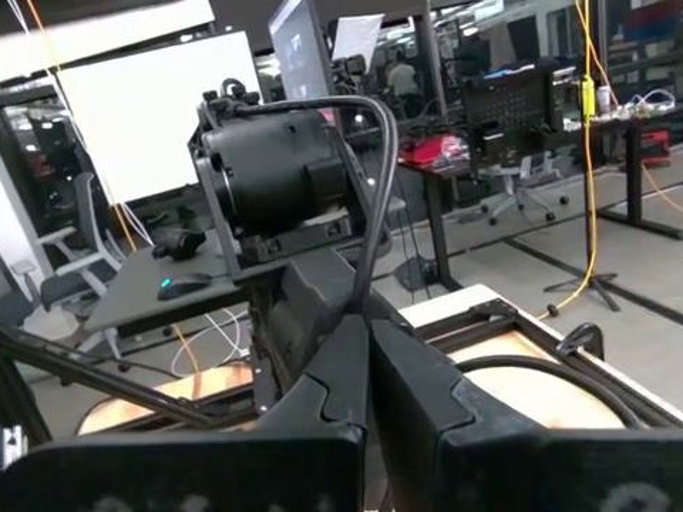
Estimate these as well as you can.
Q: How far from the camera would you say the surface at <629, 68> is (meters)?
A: 4.205 m
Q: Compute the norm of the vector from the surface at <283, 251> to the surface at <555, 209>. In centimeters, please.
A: 379.8 cm
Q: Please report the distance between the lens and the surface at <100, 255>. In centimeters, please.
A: 267.4 cm
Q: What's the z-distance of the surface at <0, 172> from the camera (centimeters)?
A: 298.8 cm
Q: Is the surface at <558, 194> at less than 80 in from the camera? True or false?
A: false
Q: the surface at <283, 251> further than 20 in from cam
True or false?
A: false
